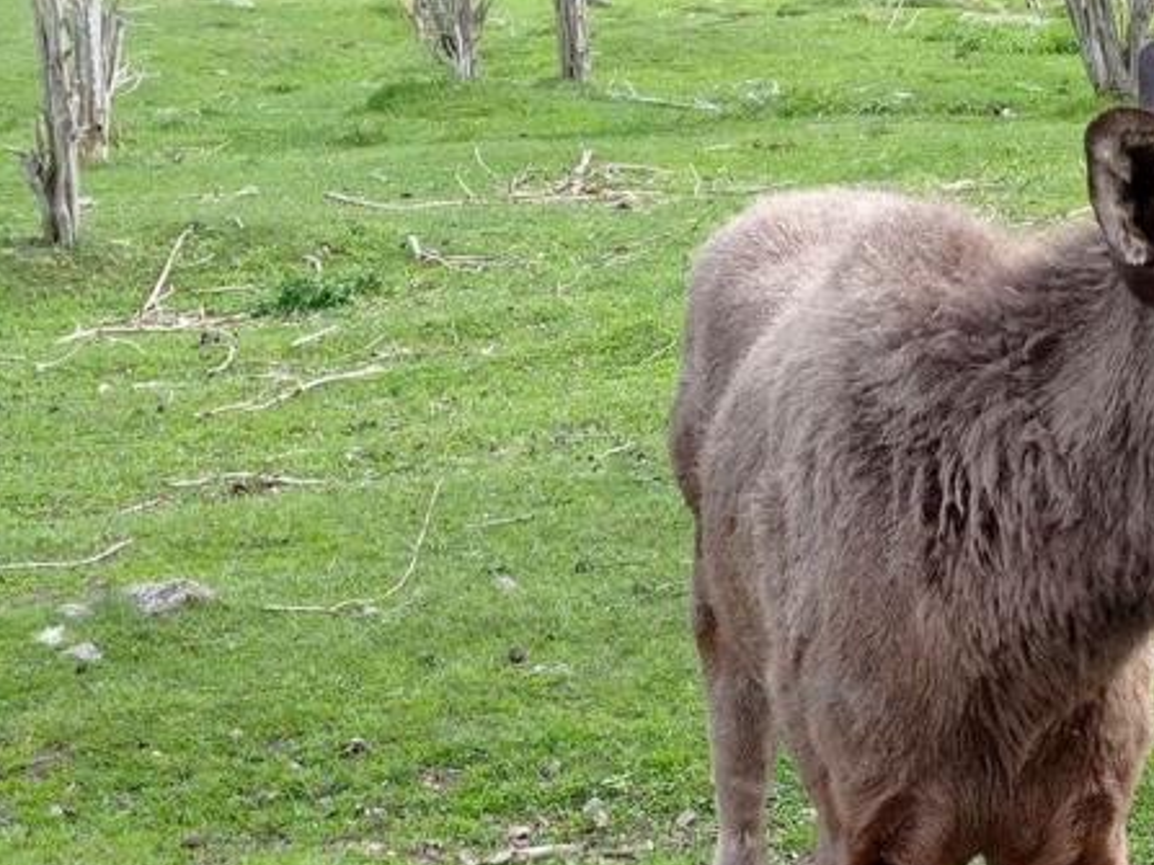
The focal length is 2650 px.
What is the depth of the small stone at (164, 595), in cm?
1028.9
